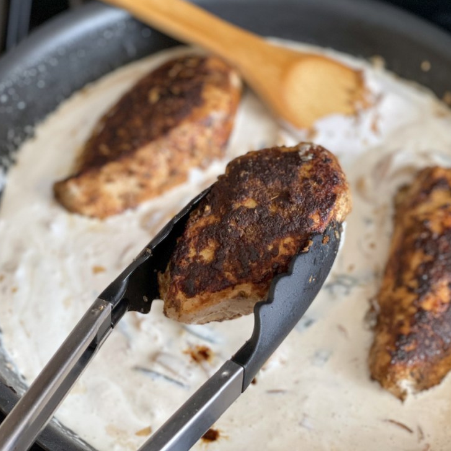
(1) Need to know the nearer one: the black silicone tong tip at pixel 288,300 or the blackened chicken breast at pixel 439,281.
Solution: Pretty sure it's the black silicone tong tip.
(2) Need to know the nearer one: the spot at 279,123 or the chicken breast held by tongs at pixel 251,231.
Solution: Pretty sure it's the chicken breast held by tongs at pixel 251,231.
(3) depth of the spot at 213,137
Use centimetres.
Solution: It's roughly 67.6 centimetres from the lens.
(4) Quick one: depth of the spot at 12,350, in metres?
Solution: It's 0.592 metres away.
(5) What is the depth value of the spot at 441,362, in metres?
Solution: Maybe 0.568 metres.
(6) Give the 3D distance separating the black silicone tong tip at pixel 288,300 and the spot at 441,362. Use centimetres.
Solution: Roughly 13.7 centimetres in a straight line.
